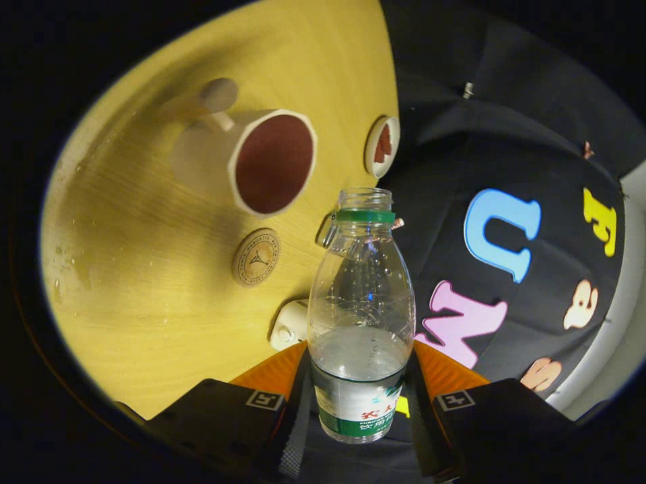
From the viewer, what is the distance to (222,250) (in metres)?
0.279

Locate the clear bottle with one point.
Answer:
[360,315]

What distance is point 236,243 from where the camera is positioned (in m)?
0.298

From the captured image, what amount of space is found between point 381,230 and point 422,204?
66.8cm

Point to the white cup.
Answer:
(249, 160)

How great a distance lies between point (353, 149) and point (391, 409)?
56.5 cm

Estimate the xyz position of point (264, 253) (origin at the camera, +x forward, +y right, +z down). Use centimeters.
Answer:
(34.8, -9.5, 2.1)

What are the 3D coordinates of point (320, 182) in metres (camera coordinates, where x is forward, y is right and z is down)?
(0.442, -0.008, -0.141)

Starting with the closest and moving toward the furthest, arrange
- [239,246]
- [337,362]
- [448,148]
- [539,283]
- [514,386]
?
[514,386] → [337,362] → [239,246] → [539,283] → [448,148]

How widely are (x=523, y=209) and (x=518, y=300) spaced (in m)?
0.384

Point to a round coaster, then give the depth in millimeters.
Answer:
[256, 257], 331 millimeters

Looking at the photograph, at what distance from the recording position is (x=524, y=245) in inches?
20.48

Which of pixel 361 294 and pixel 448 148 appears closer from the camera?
pixel 361 294

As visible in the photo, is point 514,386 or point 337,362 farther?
point 337,362

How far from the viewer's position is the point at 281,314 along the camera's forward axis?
1.303ft

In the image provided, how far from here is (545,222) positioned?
496mm

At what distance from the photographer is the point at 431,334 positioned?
0.575m

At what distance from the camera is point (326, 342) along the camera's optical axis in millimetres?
100

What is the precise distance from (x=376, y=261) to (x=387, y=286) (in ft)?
0.048

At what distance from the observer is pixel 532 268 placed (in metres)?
0.492
